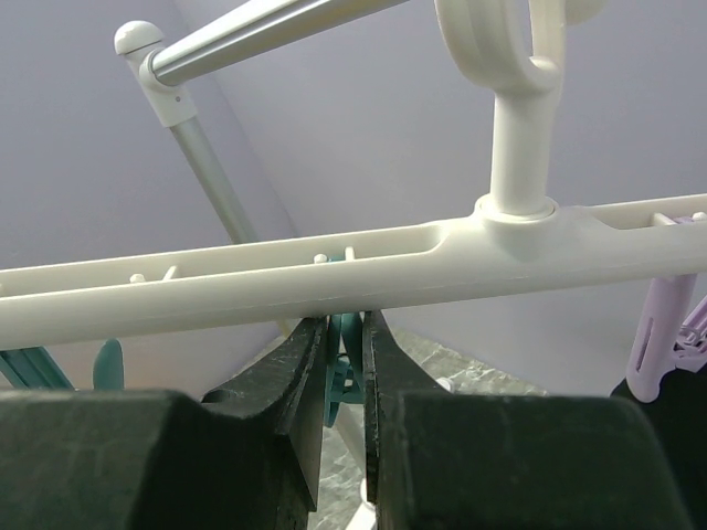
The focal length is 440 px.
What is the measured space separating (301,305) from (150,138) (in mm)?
733

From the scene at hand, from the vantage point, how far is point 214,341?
87.4 cm

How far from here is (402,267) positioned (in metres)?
0.116

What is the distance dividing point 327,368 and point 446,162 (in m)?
0.420

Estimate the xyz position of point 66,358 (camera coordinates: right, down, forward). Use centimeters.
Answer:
(-49.8, 16.1, 72.4)

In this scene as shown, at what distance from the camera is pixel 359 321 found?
0.433 feet

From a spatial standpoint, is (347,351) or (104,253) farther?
(104,253)

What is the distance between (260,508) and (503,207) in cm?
9.0

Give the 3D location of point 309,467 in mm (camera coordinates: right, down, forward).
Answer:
(-11, 44, 92)

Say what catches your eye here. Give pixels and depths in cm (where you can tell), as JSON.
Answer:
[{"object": "purple clip", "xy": [663, 320], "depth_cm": 14.2}, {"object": "teal clip", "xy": [345, 370], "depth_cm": 13.9}, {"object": "hanger bar", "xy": [333, 277]}]

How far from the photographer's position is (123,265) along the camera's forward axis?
5.18 inches

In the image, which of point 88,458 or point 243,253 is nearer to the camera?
point 88,458

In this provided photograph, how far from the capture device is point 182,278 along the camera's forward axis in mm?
118

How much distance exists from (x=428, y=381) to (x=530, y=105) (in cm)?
6.8

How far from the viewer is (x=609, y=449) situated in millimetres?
31

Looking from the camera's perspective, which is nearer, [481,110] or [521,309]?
[481,110]

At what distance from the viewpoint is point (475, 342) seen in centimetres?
68.5

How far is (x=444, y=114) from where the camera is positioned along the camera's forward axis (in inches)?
18.35
